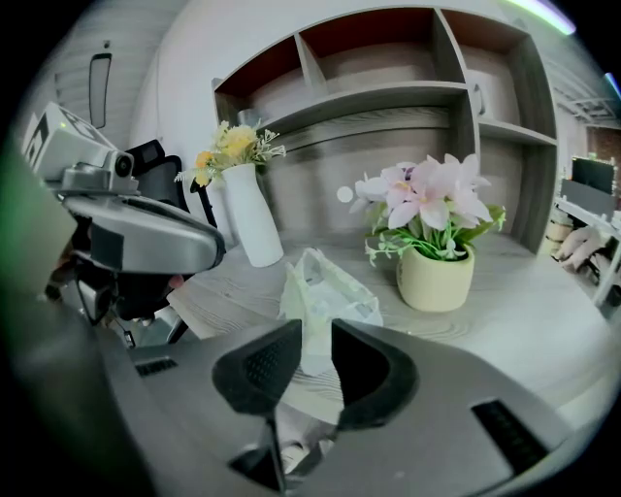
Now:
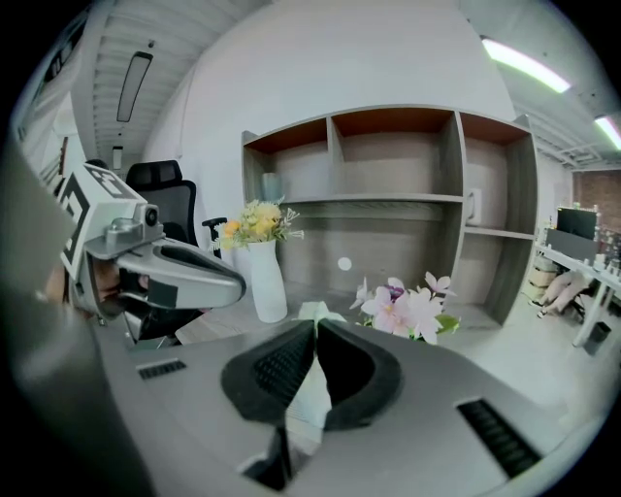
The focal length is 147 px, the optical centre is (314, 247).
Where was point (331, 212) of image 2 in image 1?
[319, 134]
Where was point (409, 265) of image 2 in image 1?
hidden
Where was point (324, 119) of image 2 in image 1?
[292, 37]
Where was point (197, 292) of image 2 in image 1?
moved
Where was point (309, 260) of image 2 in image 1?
[304, 199]
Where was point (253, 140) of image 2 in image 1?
[223, 82]
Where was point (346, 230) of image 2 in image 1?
[340, 153]
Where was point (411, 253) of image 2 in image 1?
hidden
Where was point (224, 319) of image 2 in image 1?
[216, 274]
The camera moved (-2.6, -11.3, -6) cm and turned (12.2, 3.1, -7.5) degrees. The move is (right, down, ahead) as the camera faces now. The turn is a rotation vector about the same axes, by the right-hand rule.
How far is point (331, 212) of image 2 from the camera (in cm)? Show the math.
In image 1: (319, 134)
Lens distortion: too large to triangulate
Depth: about 47.1 cm
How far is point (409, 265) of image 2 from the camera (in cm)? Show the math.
In image 1: hidden, so can't triangulate
Depth: about 41.6 cm
